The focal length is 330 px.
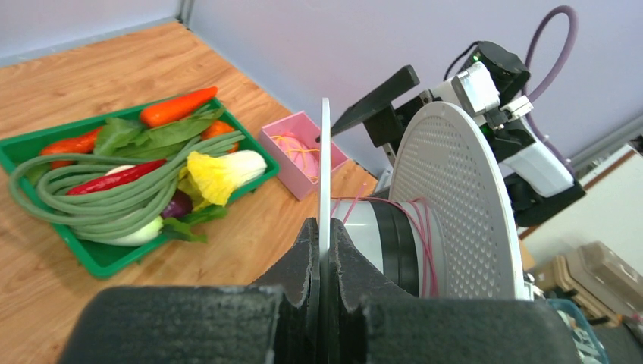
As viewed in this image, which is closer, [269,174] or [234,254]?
[234,254]

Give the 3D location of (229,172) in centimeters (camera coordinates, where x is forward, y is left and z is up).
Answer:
(57.8, 17.3, 2.2)

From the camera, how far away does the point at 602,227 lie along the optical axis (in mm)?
2077

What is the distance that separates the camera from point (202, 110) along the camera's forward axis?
0.686 metres

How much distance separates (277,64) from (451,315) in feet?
3.150

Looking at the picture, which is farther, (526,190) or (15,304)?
(526,190)

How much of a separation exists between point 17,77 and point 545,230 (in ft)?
8.881

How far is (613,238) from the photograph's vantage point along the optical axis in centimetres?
208.3

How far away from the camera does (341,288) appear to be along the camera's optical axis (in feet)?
0.239

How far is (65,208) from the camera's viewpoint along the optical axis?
1.375 feet

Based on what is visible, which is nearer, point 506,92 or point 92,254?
point 506,92

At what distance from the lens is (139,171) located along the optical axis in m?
0.503

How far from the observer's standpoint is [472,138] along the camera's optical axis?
13.5 centimetres

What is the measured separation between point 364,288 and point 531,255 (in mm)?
2772

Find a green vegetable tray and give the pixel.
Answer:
(102,264)

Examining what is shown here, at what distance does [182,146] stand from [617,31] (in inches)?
32.78

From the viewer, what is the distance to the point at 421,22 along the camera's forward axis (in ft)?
2.372

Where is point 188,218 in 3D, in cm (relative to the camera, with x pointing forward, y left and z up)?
(50.3, 21.4, -5.1)
